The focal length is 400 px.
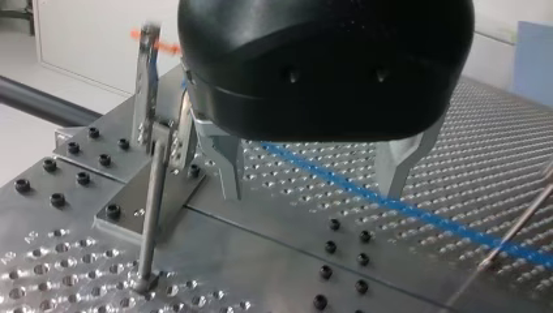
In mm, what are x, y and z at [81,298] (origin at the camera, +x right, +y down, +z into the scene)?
(-125, 81, 250)

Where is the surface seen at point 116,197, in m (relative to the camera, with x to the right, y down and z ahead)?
(-0.131, 0.023, 0.317)

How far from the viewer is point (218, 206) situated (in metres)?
0.347

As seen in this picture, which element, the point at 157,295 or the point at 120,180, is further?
the point at 120,180

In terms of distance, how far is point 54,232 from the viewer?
283 mm

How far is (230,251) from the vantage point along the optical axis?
31.3 cm

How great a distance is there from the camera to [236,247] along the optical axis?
1.043ft

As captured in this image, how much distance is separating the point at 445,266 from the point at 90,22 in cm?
163.9

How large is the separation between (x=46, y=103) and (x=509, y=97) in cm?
88.1

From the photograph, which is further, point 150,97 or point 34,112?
point 34,112

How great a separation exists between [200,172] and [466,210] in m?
0.304

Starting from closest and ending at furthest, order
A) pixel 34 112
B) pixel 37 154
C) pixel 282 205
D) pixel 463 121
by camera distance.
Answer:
1. pixel 282 205
2. pixel 34 112
3. pixel 463 121
4. pixel 37 154

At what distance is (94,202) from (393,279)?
0.253 m

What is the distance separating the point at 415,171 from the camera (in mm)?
496

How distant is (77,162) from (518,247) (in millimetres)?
447

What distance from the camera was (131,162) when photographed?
1.179 feet

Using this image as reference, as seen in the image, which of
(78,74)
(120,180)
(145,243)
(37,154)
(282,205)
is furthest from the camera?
(78,74)

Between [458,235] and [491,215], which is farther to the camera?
[491,215]

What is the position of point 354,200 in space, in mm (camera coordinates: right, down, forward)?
(77, 33, 417)

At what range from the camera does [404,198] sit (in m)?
0.440

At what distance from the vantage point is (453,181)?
0.500 m

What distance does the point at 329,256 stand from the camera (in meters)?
0.339

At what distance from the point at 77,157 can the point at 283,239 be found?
19.3 cm
